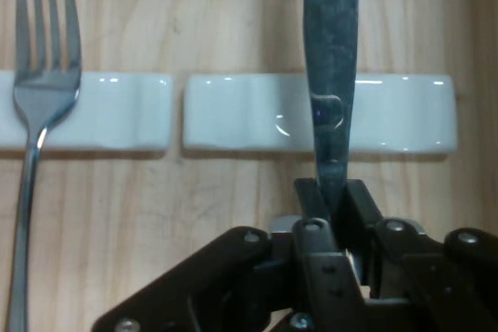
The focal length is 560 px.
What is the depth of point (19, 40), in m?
0.252
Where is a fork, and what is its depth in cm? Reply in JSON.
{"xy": [42, 91], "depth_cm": 24.2}
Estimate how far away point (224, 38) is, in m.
0.259
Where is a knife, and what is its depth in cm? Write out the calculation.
Location: (331, 26)
Opposite edges: (305, 55), (356, 56)
Span in the image = √((356 - 305)² + (56 - 55)²) = 51 px
Physical span ≈ 1.6 cm
Distance = focal length · physical span / span in the image = 560 · 1.6 / 51 = 17.6 cm
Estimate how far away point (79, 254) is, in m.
0.241
